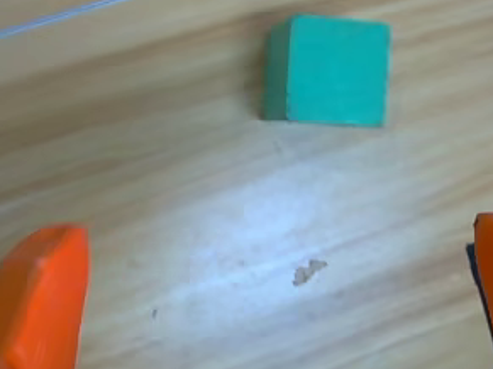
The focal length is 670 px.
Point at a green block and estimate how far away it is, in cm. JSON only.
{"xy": [329, 65], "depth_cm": 25.4}
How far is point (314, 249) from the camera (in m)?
0.303
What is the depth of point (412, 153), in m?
0.307
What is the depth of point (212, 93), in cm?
28.7
